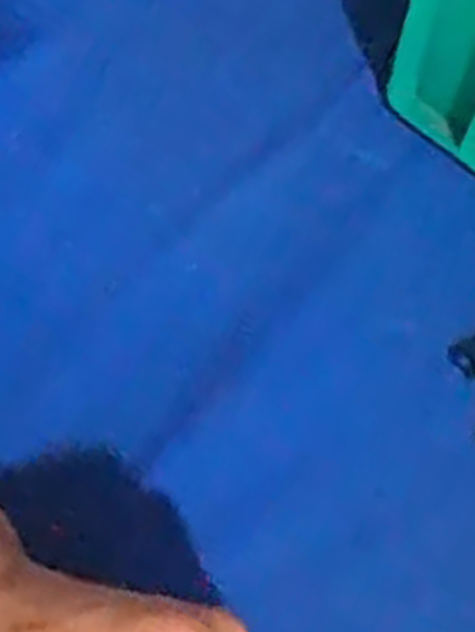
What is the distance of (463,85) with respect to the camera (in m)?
0.46

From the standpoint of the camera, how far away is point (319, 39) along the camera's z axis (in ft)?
1.70

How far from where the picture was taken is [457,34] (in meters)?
0.45

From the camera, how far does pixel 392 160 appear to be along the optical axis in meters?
0.49

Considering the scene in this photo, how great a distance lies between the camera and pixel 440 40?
1.493 feet

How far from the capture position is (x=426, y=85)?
0.47 m

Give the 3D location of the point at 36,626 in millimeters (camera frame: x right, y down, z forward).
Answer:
(-48, 75, 274)

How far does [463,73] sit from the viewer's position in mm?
458

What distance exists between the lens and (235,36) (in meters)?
0.53

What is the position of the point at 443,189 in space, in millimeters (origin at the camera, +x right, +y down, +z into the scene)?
(86, -53, 480)

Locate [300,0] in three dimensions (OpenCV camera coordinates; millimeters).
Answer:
(29, -147, 527)

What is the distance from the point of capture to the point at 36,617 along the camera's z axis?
0.28 m
